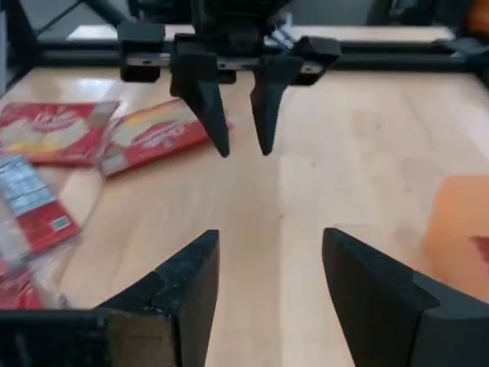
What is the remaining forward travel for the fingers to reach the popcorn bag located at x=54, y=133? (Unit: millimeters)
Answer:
305mm forward.
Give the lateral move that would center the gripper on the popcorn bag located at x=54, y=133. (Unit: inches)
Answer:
For the popcorn bag located at x=54, y=133: 9.4in left.
